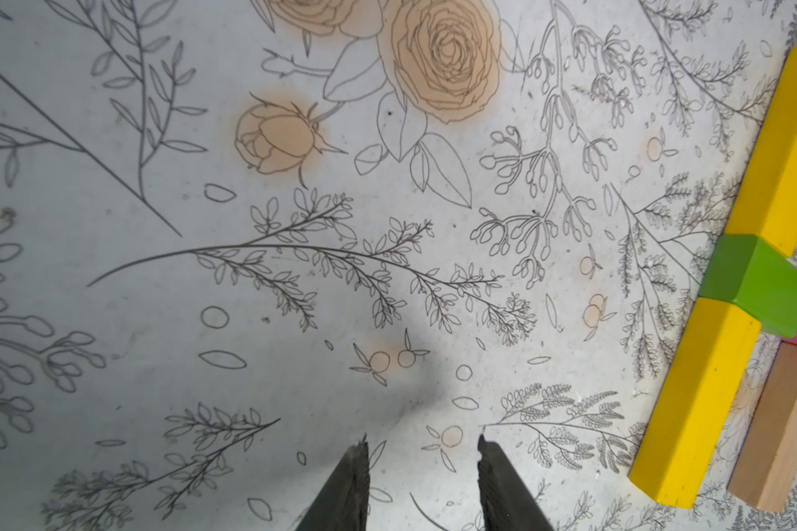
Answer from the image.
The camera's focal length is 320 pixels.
Tell the distance of the fingers tips to the green block at (751, 277).
Options: 36.7 cm | 24.6 cm | 16.5 cm | 54.7 cm
16.5 cm
Right or left: which way to slide the gripper toward the tan wood block at (770, 484)?
Options: left | right
right
Tell me whether the yellow block at (723, 330) is left or right of the end effector.
Options: left | right
right
How far ahead of the fingertips is the yellow block at (723, 330), measured along the gripper's pointing direction?
Options: 5.3 cm | 2.6 cm
5.3 cm
